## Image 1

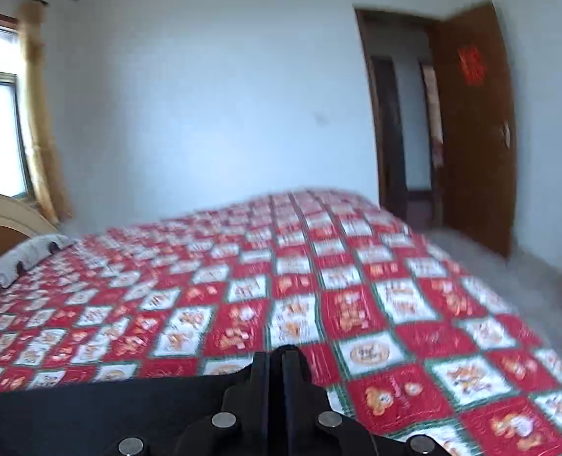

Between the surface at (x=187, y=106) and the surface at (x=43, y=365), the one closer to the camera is the surface at (x=43, y=365).
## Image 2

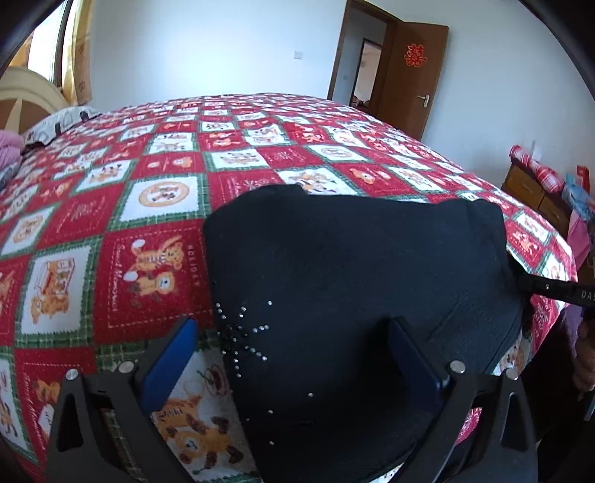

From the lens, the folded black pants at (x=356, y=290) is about 0.12 m away.
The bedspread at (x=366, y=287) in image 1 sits 0.55 m from the camera.
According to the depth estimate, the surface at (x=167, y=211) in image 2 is 0.17 m from the camera.
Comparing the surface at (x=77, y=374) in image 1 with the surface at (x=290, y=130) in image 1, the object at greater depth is the surface at (x=290, y=130) in image 1.
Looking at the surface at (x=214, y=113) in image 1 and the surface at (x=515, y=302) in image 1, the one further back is the surface at (x=214, y=113) in image 1.
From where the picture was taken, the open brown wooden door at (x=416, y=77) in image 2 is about 1.71 m away.
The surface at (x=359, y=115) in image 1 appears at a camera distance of 2.31 m.
